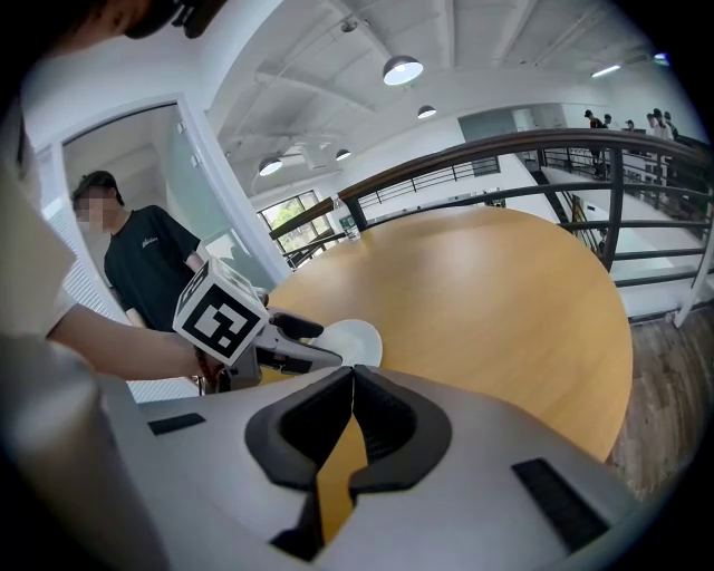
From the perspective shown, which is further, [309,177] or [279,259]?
[309,177]

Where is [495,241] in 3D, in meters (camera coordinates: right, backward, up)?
(0.317, -0.312, 0.087)

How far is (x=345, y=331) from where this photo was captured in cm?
29.2

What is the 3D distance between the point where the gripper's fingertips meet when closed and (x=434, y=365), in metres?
0.136

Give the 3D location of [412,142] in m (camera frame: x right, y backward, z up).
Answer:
(1.949, -4.723, 4.793)

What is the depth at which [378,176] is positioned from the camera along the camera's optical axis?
718mm

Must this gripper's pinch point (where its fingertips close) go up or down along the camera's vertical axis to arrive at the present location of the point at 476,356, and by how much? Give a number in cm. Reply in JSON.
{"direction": "down", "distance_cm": 3.7}

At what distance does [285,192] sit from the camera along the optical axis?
4.547 m

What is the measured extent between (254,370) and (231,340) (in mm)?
47

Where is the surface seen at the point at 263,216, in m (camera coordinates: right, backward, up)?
(-2.654, -4.321, 1.812)

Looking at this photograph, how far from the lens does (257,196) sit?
12.079 ft

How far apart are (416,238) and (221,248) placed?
1.624 meters

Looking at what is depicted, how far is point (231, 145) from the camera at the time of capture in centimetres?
260.5

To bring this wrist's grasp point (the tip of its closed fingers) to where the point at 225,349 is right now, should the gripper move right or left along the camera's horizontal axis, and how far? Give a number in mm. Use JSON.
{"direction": "left", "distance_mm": 109}

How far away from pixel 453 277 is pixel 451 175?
6.455 metres

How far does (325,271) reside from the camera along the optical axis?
60.1cm

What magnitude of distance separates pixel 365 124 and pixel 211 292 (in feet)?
23.474

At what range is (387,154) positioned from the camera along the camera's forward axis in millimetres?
5295

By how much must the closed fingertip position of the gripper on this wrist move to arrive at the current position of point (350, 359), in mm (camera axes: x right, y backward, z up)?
(-1, -130, -66)

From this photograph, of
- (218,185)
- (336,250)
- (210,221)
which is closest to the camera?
(336,250)

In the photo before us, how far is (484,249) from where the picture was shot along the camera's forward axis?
31.1cm

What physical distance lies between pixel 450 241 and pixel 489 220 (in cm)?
16.2

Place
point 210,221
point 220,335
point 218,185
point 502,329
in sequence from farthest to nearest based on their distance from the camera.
point 210,221 → point 218,185 → point 502,329 → point 220,335

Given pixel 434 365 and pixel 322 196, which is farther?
pixel 322 196

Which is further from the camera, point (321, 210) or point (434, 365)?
point (321, 210)

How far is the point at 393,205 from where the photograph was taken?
5.958 m

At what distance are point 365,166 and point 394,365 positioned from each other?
23.779ft
